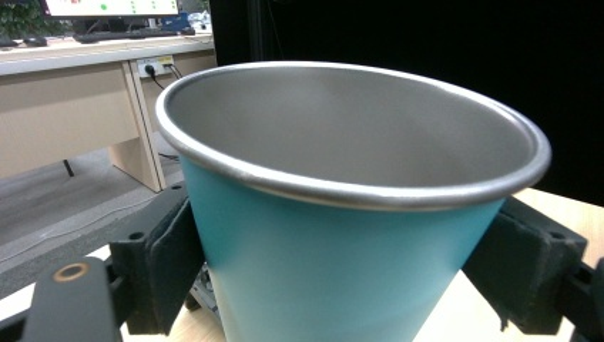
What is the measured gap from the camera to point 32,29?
318.9 cm

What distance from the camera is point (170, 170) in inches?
74.27

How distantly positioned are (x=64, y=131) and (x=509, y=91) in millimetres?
1590

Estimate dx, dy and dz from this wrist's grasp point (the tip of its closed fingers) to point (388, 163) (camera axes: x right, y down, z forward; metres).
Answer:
(0.024, -0.011, 0.007)

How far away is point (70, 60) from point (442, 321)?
1.500 m

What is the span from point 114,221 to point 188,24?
119.9 cm

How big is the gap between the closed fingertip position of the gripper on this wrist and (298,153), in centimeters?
2.3

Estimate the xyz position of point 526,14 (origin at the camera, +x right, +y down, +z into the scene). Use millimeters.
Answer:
(480, -335, 656)

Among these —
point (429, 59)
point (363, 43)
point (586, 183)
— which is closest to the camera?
point (586, 183)

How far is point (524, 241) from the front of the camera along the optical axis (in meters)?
0.069

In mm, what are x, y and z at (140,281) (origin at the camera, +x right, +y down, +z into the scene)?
(-35, 24, 66)

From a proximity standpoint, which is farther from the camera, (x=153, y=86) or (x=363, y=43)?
(x=153, y=86)

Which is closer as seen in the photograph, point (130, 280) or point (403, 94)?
point (130, 280)

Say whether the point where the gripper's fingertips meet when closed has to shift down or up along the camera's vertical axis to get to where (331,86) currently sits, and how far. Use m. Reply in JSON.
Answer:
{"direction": "up", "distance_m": 0.041}

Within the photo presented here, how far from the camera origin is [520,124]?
7.4cm

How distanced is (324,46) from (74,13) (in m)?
1.322

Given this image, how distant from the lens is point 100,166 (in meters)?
1.972

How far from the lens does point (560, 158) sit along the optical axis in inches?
27.99

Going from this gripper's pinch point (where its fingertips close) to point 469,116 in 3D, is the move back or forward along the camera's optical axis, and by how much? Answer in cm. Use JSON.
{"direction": "back", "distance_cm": 2.4}

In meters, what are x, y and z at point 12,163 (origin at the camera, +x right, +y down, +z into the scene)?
(-1.121, -0.032, 1.186)

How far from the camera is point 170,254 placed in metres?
0.072

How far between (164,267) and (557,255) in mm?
85

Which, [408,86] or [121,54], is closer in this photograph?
[408,86]

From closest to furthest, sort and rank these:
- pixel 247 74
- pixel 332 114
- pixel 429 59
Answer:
pixel 247 74, pixel 332 114, pixel 429 59

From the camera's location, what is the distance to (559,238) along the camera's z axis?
0.064 m

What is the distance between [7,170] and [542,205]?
1646 mm

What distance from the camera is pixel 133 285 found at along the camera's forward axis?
0.219ft
